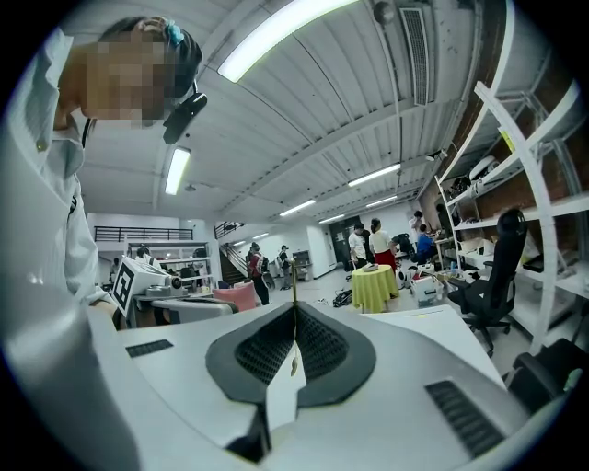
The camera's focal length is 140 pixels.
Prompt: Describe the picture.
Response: A fisheye view of a large workshop-like room with a person leaning in at the left, a dark gripper-like part in front, white shelves and a black office chair at the right, and several people around a table with a yellow cover in the background.

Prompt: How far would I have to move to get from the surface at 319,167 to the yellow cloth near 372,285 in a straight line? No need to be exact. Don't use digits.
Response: two hundred fifty-five centimetres

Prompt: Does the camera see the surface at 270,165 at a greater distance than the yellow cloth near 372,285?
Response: yes

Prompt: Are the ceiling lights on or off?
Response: The ceiling lights are on.

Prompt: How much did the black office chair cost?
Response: Can't tell from the photo.

